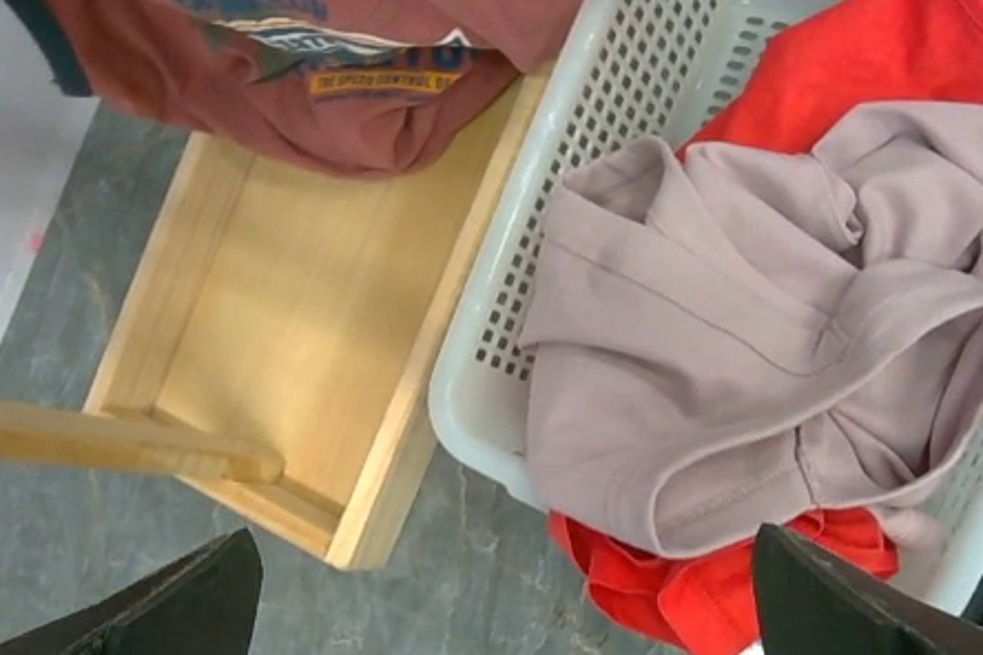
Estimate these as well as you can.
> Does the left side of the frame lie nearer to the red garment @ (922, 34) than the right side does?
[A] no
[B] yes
A
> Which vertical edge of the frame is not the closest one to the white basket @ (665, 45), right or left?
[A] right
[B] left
B
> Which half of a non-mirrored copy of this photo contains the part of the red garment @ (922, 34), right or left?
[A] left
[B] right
B
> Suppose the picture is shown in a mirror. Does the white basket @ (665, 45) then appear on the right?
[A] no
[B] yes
A
